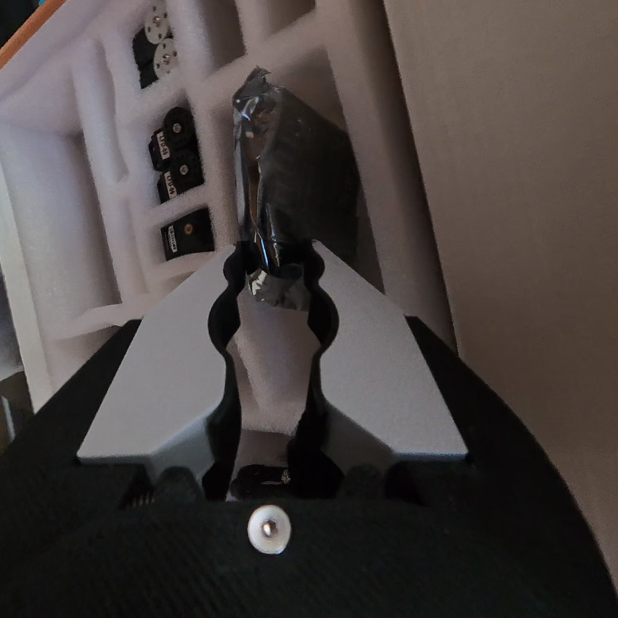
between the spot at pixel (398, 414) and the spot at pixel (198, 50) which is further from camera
the spot at pixel (198, 50)
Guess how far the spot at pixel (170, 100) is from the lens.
17.4 centimeters
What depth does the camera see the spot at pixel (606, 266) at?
9.6 centimeters
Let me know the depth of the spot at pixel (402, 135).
13.5 centimeters
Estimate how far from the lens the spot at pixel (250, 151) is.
12.2 centimeters
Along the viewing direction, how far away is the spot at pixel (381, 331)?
9.3 centimeters
